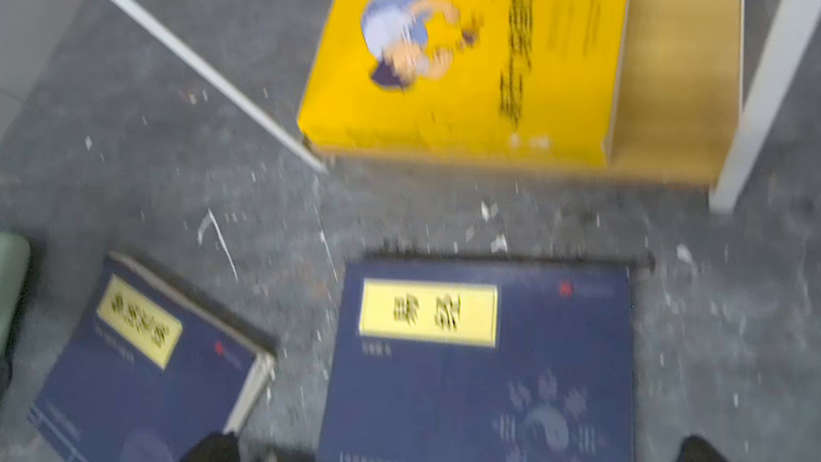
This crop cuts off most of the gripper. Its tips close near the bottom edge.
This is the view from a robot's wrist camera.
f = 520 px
fingers closest to the yellow book @ (468, 57) or the blue book @ (159, 377) - The yellow book.
which closer to hand, the navy book @ (479, 394) or the yellow cover label @ (139, 319) - The navy book.
